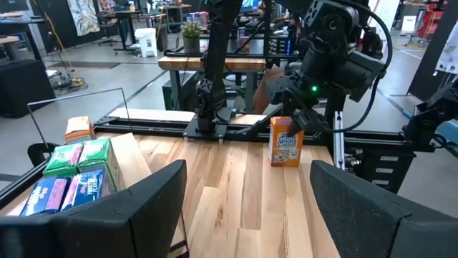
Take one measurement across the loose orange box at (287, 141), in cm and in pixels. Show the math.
True size ~ 8.0 cm
Edge pixels: (269, 141), (302, 141)
Size in pixels = 302 - 269 = 33 px
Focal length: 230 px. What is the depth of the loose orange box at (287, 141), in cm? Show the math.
Distance from the camera = focal length * true size / size in pixels = 230 * 8.0 / 33 = 55.8 cm
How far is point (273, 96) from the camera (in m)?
0.465
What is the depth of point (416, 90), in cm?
337.5
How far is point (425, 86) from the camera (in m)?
3.189
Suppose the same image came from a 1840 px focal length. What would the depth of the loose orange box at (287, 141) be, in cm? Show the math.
Distance from the camera = focal length * true size / size in pixels = 1840 * 8.0 / 33 = 446.1 cm
